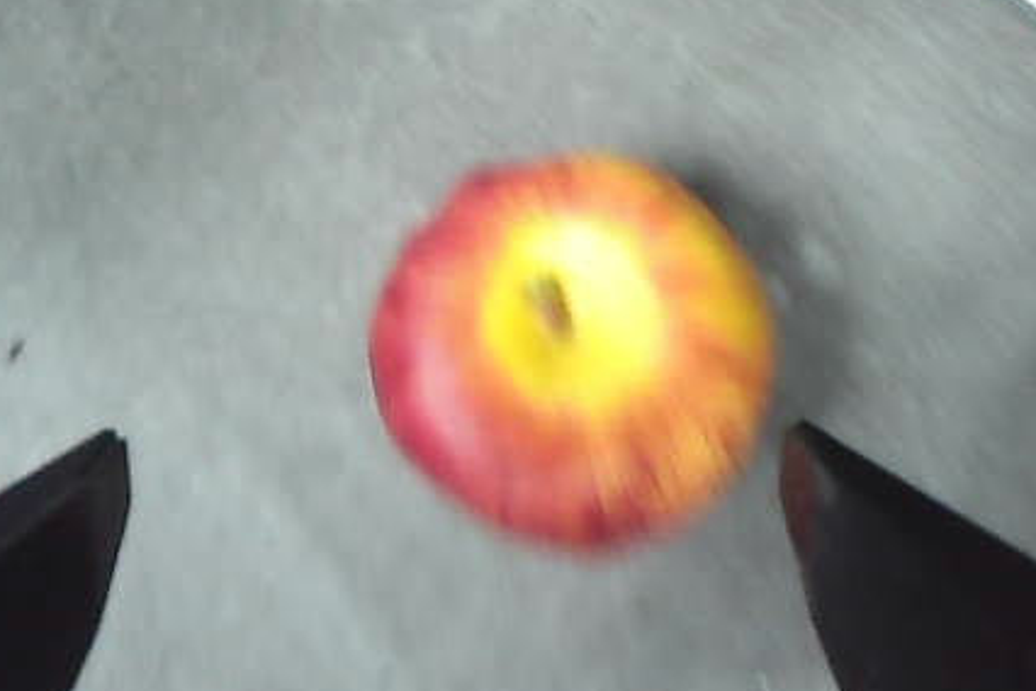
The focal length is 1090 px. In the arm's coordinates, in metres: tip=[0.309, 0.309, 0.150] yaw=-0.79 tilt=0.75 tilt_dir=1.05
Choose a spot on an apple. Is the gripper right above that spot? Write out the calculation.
Apple: at (572, 336)
Spot straight below the gripper: (543, 502)
Gap right in the picture ≈ 0.006 m
Gap up in the picture ≈ 0.026 m
Picture right, in the arm's axes = (cos(yaw), sin(yaw)) = (cos(-0.79), sin(-0.79)) = (0.704, -0.710)
Picture up, in the arm's axes = (-sin(yaw), cos(yaw)) = (0.710, 0.704)
Move = gap right × picture right + gap up × picture up = 0.006 × (0.704, -0.710) + 0.026 × (0.710, 0.704) = (0.023, 0.014) m
Goal = tip + move = (0.309, 0.309) + (0.023, 0.014) = (0.332, 0.323) m
Distance to move = √(0.023² + 0.014²) = 0.027 m
Lined up (within 0.02 m)? 0.027 ≥ 0.02, so no
